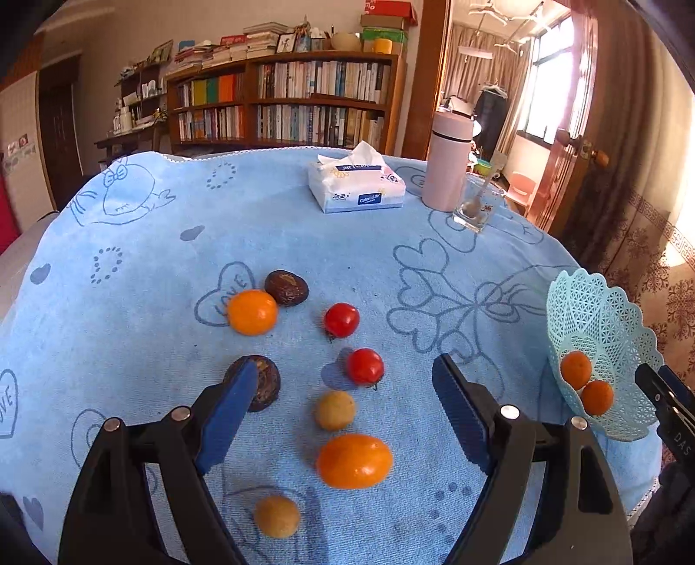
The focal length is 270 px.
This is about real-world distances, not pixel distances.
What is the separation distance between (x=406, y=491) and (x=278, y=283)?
0.614 ft

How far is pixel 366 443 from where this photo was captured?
0.132 m

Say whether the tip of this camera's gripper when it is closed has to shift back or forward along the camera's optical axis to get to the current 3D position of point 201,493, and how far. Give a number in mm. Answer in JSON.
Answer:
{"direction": "back", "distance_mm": 89}

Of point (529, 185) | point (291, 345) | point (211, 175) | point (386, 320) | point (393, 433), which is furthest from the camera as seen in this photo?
point (529, 185)

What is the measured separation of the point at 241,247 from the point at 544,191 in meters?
1.609

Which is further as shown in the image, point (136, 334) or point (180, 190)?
point (180, 190)

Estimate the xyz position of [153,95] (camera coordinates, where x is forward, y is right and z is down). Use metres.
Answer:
(1.362, -1.599, -1.600)

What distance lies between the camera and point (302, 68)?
1017 mm

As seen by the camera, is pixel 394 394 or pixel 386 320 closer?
pixel 394 394

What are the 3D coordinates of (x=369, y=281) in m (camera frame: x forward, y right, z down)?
(0.266, 0.024, -0.005)

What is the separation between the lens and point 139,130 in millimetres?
1256

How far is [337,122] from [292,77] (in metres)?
0.365

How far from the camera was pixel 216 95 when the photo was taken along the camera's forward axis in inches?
49.11

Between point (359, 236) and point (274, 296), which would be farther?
point (359, 236)

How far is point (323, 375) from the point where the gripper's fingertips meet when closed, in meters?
0.070

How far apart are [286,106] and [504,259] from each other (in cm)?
137.5

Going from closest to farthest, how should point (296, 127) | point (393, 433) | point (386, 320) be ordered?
point (393, 433), point (386, 320), point (296, 127)

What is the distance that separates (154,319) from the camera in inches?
7.86

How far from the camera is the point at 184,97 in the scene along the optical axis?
1.297m

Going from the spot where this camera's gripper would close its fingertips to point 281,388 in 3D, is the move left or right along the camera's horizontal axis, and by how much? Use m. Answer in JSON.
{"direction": "left", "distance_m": 0.045}

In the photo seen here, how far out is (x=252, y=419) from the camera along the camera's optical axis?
0.159 meters

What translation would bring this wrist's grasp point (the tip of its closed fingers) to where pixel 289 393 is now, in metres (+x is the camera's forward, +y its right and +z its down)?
(0.046, -0.039, 0.041)

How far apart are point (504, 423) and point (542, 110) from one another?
4.343 m

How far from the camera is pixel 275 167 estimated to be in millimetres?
419

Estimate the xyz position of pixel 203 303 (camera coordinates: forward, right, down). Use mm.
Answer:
(222, -130, 15)

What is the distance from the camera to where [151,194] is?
0.339 meters

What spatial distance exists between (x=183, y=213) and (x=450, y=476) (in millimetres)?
425
